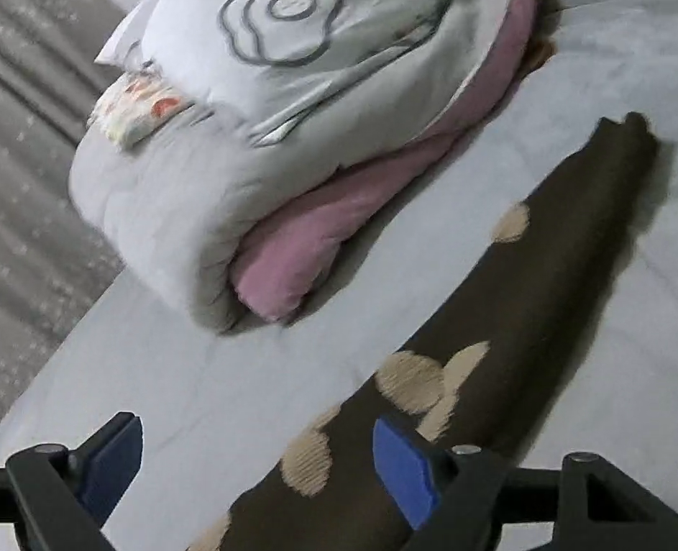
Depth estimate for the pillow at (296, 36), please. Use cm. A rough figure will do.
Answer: 51 cm
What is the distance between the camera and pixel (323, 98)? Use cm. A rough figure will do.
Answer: 50 cm
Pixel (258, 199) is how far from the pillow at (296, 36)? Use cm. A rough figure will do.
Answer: 17 cm
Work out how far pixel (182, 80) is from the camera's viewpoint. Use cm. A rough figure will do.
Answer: 57 cm
